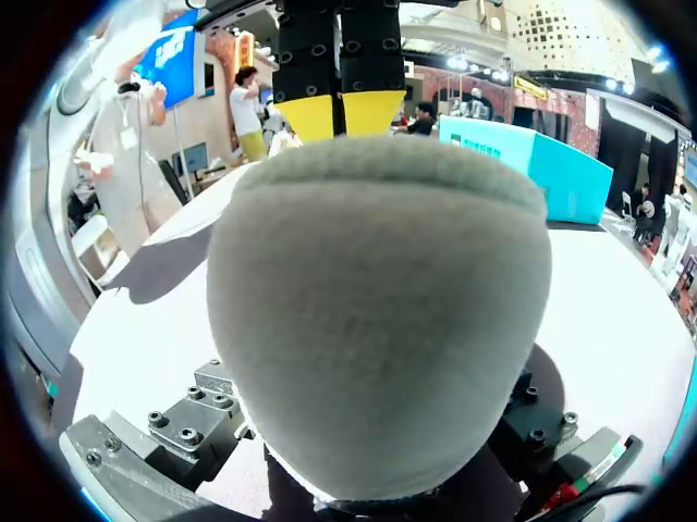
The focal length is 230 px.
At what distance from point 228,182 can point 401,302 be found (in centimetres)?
65.8

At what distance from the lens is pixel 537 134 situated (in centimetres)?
20.7

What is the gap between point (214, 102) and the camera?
8.124ft

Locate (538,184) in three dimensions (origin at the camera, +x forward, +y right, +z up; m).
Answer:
(0.255, 0.263, 0.125)

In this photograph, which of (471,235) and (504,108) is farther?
(504,108)

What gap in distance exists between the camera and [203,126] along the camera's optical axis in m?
2.46

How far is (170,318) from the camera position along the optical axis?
0.492 ft

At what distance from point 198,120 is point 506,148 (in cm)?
406.4

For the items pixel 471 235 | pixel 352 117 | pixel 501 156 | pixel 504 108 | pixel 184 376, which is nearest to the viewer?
pixel 471 235

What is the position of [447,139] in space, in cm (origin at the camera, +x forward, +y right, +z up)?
(48.6, 20.9, 32.1)

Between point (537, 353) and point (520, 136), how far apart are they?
302 mm

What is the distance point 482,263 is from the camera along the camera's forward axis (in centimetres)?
3.4

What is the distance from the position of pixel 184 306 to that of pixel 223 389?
15.7 centimetres

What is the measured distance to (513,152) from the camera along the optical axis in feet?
0.88

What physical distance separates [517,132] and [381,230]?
1.198 feet

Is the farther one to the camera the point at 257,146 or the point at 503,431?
the point at 257,146

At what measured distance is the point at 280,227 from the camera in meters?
0.04

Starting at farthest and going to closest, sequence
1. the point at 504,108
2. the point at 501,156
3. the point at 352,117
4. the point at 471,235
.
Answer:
1. the point at 504,108
2. the point at 501,156
3. the point at 352,117
4. the point at 471,235

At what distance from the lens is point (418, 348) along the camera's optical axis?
0.03 meters

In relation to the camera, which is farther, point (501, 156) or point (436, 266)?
point (501, 156)

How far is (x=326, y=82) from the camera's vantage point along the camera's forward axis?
5.3 centimetres

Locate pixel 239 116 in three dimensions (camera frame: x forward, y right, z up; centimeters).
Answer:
(180.9, -134.4, 162.5)

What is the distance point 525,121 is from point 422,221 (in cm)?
579.9
